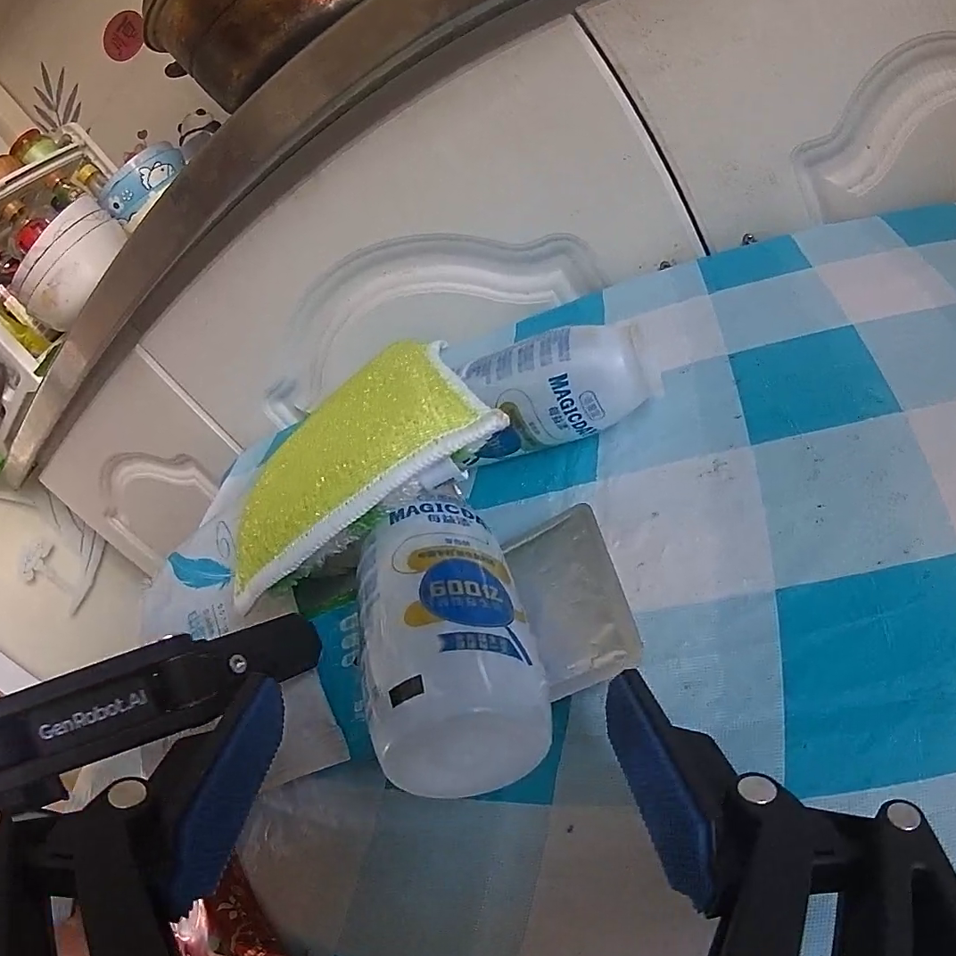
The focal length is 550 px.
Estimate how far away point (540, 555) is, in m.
0.16
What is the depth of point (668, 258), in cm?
26.0
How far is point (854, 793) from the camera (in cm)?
8.2
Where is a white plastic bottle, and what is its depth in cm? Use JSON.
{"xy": [458, 707], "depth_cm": 9.7}
